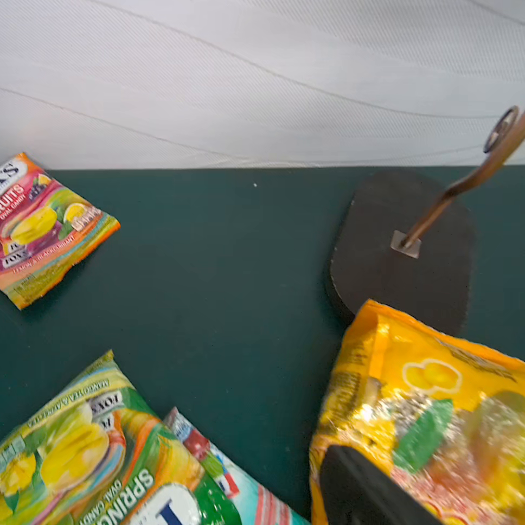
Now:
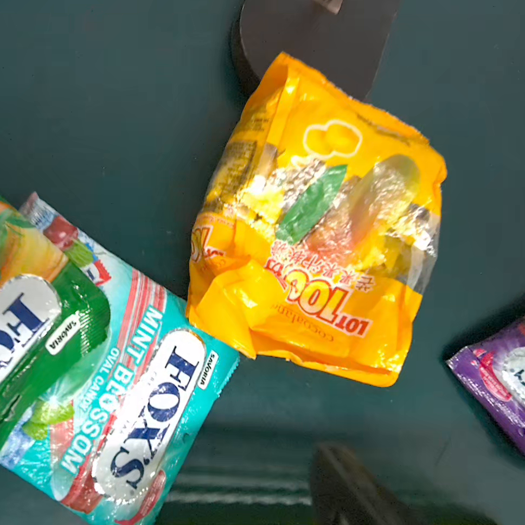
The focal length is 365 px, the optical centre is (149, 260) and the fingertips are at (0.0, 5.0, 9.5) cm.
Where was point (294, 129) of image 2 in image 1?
[393, 366]
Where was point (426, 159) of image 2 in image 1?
out of view
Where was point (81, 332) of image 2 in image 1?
out of view
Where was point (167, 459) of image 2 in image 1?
out of view
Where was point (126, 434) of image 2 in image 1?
out of view
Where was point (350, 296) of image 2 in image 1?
out of view
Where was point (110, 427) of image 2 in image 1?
out of view
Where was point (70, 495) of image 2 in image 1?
out of view
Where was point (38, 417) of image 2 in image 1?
out of view
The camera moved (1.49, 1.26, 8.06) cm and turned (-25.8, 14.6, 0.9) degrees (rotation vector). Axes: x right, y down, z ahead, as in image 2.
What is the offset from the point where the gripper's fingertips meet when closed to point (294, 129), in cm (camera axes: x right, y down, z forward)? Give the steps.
Match in image 1: (393, 366)
Lens distortion: small, but non-square pixels can throw off triangulation
Depth by eye ~ 21.7 cm
Right of the camera ~ 8.7 cm
Down from the camera ~ -7.3 cm
Offset = (right, down, depth) - fingertips = (8.7, -7.3, 21.7) - (0.0, 5.0, 9.5) = (8.7, -12.3, 12.2) cm
Would the fingertips close on that exact spot? no
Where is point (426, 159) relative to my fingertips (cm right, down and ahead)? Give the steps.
Match in image 1: out of view, so can't triangulate
Depth by eye ~ 22.4 cm
Right of the camera ~ 17.1 cm
Down from the camera ~ -5.8 cm
Offset = (right, down, depth) - fingertips = (17.1, -5.8, 22.4) - (0.0, 5.0, 9.5) = (17.1, -10.8, 12.9) cm
Would the fingertips close on that exact spot? no
